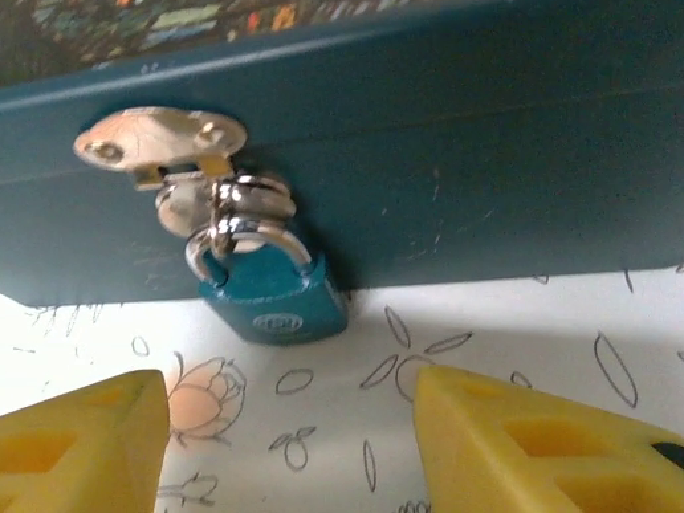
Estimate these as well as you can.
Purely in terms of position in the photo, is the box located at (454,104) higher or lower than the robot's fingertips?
Higher
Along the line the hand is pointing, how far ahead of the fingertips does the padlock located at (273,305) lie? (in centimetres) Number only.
0.8
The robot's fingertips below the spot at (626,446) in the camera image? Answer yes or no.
No
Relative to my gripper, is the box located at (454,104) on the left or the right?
right
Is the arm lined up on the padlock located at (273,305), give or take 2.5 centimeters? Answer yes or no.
Yes
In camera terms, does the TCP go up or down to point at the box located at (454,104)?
up
